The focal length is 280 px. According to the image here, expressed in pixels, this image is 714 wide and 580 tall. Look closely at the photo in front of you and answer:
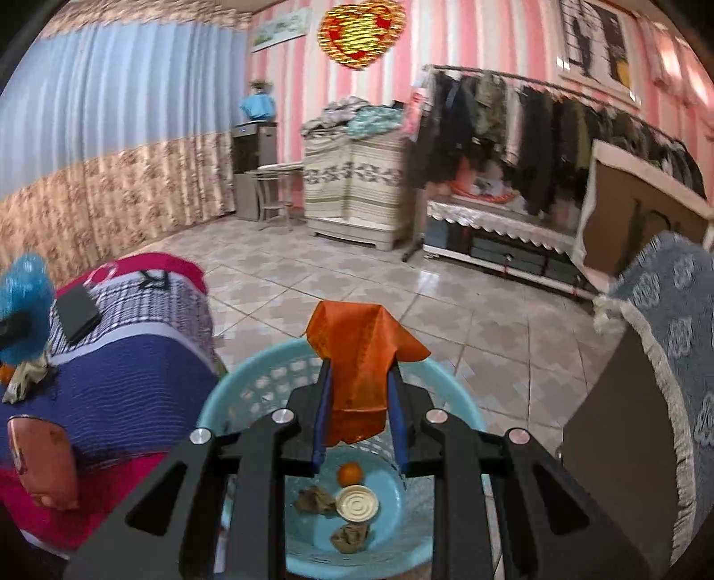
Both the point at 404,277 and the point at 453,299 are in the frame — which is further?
the point at 404,277

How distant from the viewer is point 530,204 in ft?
4.08

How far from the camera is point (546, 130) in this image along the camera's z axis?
1020 mm

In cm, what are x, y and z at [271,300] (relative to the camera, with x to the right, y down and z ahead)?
(-41.8, 3.6, 129.5)

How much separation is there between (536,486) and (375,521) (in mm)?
375

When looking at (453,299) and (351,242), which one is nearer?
(453,299)

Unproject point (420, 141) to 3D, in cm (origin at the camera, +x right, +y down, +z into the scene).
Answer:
(36.3, -88.1, 139.5)

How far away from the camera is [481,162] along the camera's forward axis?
1.57 meters

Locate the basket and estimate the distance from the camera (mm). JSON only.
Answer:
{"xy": [249, 383], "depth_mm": 261}

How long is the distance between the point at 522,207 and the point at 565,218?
1.160 ft

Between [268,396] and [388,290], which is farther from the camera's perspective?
[388,290]

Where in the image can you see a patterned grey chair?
(660, 357)

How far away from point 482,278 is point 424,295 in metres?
0.49

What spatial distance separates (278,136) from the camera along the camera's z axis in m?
2.38

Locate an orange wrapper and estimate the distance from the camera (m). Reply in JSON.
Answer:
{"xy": [362, 352], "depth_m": 0.120}

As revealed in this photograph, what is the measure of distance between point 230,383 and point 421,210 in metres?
1.95

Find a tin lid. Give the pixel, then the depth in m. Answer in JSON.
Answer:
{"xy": [357, 503], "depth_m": 0.306}

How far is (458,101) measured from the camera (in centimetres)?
121.1

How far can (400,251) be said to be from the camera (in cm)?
192.2

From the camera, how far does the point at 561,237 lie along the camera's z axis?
1325mm

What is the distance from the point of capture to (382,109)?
5.101ft
